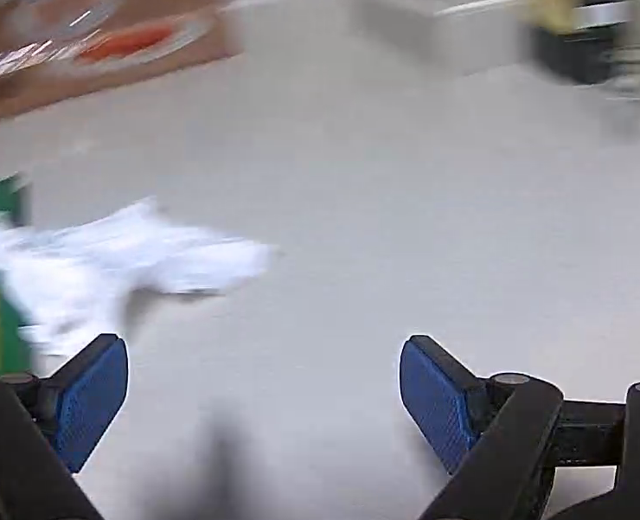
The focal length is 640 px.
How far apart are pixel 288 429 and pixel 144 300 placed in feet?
0.394

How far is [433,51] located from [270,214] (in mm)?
254

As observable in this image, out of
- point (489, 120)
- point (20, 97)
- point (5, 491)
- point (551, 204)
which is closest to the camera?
point (5, 491)

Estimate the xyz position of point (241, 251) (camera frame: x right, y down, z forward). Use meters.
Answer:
(-0.042, -0.005, 0.345)

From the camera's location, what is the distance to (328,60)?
2.001ft

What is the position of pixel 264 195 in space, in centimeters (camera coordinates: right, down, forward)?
(-3.5, -4.0, 40.0)

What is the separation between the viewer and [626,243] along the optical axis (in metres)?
0.304

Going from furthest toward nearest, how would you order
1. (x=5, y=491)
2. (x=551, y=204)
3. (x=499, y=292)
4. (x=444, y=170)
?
1. (x=444, y=170)
2. (x=551, y=204)
3. (x=499, y=292)
4. (x=5, y=491)

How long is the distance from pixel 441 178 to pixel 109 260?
7.90 inches

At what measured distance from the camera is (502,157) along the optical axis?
398 millimetres

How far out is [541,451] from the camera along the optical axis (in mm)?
82

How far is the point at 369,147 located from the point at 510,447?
1.209ft

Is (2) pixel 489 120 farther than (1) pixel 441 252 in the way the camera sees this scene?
Yes

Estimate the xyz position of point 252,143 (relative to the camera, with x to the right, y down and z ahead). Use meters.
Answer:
(-0.050, -0.086, 0.469)

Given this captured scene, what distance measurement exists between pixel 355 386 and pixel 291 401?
26mm

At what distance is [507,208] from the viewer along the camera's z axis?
1.145 ft

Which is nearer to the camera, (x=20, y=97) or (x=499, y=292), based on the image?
(x=499, y=292)

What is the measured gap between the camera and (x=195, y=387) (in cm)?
26.6

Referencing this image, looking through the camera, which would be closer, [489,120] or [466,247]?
[466,247]

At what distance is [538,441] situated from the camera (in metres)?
0.083

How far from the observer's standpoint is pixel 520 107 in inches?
18.10

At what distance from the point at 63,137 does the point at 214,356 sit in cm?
34.9

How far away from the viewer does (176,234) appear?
0.366 meters
